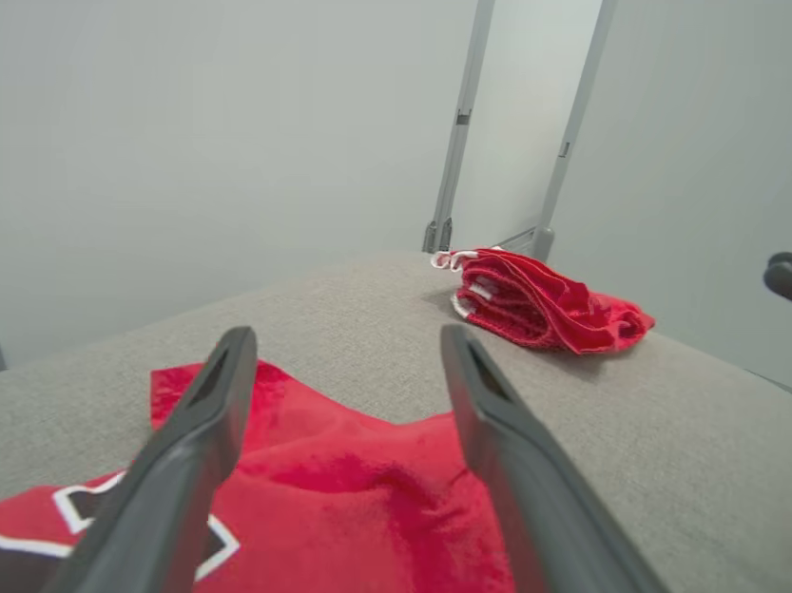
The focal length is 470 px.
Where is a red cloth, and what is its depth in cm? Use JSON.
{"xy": [518, 300], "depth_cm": 39.2}
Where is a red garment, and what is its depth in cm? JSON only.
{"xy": [379, 521], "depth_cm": 14.7}
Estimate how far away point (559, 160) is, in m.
1.134
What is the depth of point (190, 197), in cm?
68.1
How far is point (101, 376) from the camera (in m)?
0.301
